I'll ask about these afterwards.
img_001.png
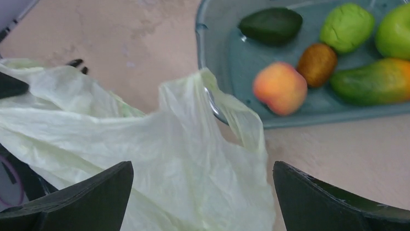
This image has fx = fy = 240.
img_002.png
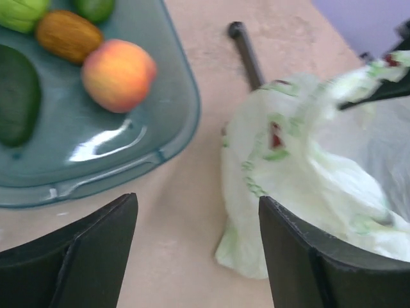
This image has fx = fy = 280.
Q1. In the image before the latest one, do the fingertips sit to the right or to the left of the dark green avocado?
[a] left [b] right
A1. a

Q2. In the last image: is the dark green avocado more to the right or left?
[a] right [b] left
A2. b

